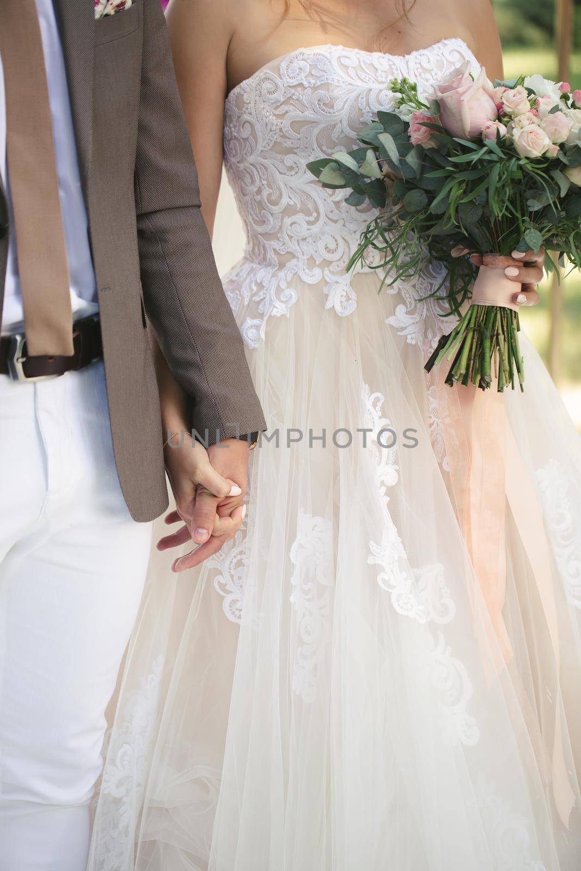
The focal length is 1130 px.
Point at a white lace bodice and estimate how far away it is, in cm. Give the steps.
Pixel: (285, 185)
Edges: (254, 344), (348, 49)
Span in pixels = √((348 - 254)² + (344 - 49)²) = 310 px
True span ≈ 35.1 cm
Distance from the camera = focal length × true span / span in pixels = 1130 × 35.1 / 310 = 127.9 cm
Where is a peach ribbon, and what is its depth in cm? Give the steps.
Pixel: (486, 516)
Edges: (482, 268), (564, 821)
Span in pixels = √((564 - 482)² + (821 - 268)²) = 559 px
True span ≈ 63.7 cm
Distance from the camera = focal length × true span / span in pixels = 1130 × 63.7 / 559 = 128.8 cm
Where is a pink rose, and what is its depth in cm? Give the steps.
Pixel: (466, 102)
Edges: (463, 65), (469, 137)
Span in pixels = √((469 - 463)² + (137 - 65)²) = 72 px
True span ≈ 7.4 cm
Distance from the camera = focal length × true span / span in pixels = 1130 × 7.4 / 72 = 116.1 cm
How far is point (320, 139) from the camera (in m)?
1.260
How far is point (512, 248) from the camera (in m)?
1.203
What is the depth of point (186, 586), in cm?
132.2
